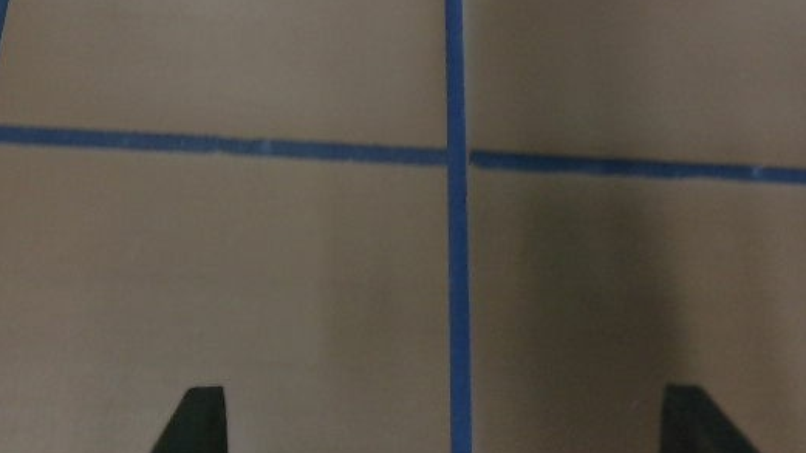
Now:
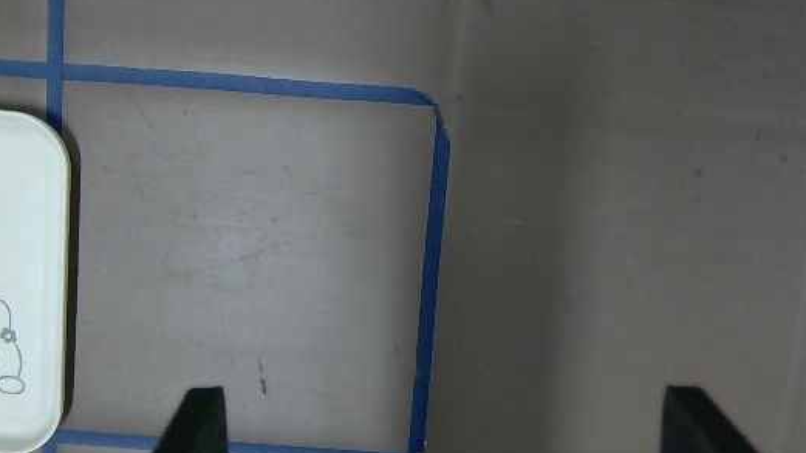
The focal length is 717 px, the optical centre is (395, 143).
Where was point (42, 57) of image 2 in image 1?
out of view
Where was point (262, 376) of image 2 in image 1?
out of view
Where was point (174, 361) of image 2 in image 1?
out of view
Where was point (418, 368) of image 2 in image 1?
out of view
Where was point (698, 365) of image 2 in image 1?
out of view
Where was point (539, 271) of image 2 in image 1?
out of view
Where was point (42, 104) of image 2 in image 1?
out of view
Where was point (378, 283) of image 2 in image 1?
out of view
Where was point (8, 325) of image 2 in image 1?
out of view
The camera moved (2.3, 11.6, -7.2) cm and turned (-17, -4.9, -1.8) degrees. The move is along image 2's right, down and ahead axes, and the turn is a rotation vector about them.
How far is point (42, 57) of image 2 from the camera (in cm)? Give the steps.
Same point in image 1: out of view, so can't triangulate
Depth by eye ~ 43.5 cm
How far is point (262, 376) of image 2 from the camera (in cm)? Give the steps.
Same point in image 1: out of view, so can't triangulate
Depth by eye ~ 46.1 cm
